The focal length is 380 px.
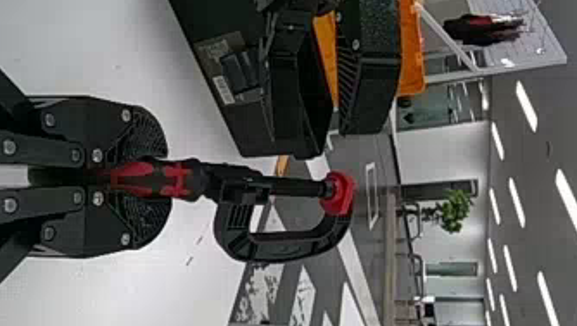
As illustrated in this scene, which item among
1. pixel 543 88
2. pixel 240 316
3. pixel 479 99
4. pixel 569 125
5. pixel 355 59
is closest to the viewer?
pixel 355 59

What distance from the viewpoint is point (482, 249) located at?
32.861 ft

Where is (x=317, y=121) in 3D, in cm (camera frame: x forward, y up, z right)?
(71.9, 7.9, 5.4)

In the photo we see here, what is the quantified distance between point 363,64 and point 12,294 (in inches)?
12.61

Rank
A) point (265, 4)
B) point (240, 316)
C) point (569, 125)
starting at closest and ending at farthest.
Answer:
point (265, 4) → point (240, 316) → point (569, 125)

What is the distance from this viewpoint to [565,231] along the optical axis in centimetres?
515.6

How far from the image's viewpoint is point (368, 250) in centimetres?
582.0

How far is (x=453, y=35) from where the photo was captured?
1.215 m

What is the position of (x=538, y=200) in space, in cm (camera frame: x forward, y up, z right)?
(627.3, -64.4, 421.7)

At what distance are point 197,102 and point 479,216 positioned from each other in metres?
10.662

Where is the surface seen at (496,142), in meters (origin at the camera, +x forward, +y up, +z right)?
(8.896, 0.492, 4.950)

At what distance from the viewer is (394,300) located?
6886 millimetres

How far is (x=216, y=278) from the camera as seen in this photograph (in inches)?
22.11

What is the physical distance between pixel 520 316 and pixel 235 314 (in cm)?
843.4

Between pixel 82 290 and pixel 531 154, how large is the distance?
7.629 m

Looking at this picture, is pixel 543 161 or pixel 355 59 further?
pixel 543 161

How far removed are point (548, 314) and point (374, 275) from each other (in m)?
2.959

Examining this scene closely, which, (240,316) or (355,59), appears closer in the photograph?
(355,59)

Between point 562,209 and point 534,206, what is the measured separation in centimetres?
131.9

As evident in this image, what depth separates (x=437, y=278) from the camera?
428.65 inches

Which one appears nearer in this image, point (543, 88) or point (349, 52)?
point (349, 52)

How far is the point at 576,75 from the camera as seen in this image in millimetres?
4548

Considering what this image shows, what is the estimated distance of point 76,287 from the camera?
34.8cm
